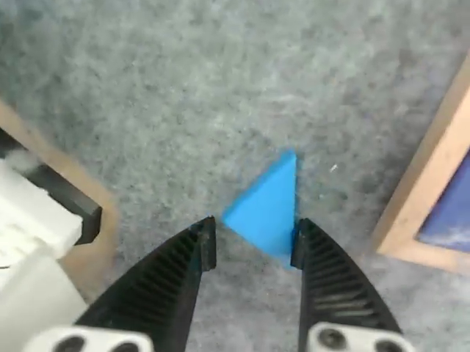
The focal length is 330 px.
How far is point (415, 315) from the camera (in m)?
0.154
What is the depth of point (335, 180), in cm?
12.0
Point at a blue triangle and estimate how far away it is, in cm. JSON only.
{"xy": [261, 214], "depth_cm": 12.0}
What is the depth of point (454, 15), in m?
0.093
